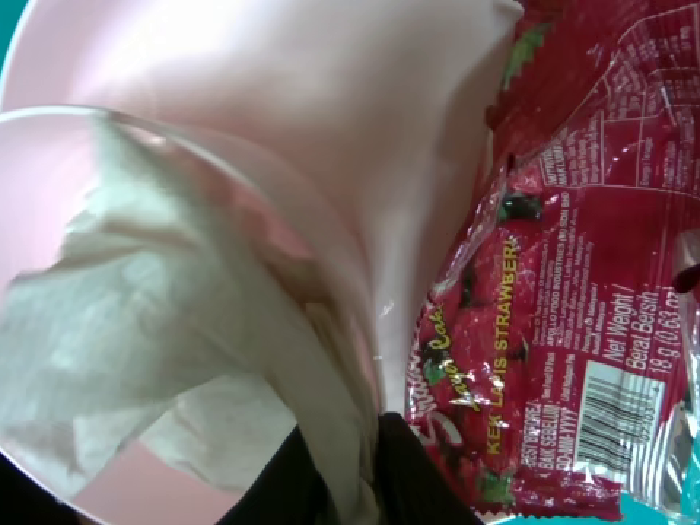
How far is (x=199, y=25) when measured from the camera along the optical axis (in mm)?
119

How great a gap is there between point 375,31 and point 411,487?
0.322ft

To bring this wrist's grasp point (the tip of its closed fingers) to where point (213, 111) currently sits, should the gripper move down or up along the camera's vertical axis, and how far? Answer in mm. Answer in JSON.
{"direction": "up", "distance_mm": 74}

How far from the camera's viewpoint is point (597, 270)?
0.098 m

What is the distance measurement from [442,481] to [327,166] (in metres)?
0.083

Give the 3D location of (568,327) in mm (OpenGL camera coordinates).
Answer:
(48, -14, -104)

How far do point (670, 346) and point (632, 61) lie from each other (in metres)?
0.059

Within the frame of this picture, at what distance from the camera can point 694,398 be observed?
99mm

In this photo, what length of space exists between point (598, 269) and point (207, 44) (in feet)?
0.352

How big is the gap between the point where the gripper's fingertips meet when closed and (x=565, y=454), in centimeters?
5.7

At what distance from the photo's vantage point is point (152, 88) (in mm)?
125

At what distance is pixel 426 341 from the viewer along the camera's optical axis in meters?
0.119

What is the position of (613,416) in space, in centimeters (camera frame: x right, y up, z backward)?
(6.1, -3.5, -10.7)

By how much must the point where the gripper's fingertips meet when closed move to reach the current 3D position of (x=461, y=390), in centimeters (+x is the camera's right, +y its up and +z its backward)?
(2.8, 0.2, -2.3)

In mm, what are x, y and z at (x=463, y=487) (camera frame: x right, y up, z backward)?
(30, -59, -124)

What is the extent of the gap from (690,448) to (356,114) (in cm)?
10.9

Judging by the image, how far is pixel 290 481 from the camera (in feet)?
0.211

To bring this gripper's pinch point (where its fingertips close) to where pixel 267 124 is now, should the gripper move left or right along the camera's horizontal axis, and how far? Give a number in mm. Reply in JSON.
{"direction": "left", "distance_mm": 22}

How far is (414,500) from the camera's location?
0.060 meters

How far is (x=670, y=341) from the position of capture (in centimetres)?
9.7

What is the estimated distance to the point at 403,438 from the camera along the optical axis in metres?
0.079

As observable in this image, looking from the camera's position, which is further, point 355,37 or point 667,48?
point 355,37

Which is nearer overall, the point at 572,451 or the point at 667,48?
the point at 667,48

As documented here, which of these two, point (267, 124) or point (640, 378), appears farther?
point (267, 124)
